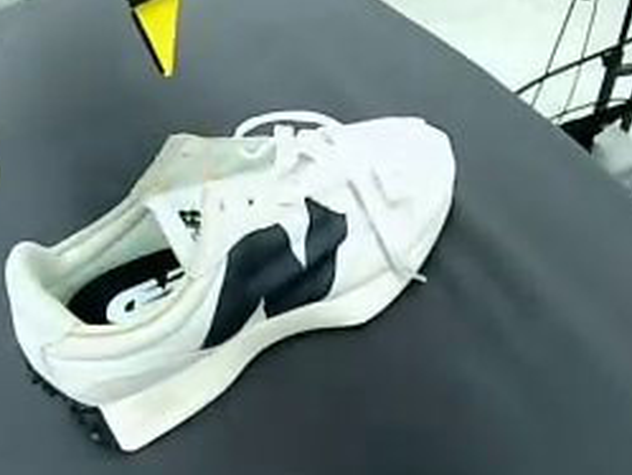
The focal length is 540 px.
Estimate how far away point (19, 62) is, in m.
0.591
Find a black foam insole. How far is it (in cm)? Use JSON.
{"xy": [90, 303], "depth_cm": 26.2}
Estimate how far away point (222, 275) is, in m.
0.247
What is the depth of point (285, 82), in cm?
47.6
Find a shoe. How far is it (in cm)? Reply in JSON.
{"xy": [250, 245], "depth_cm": 25.0}
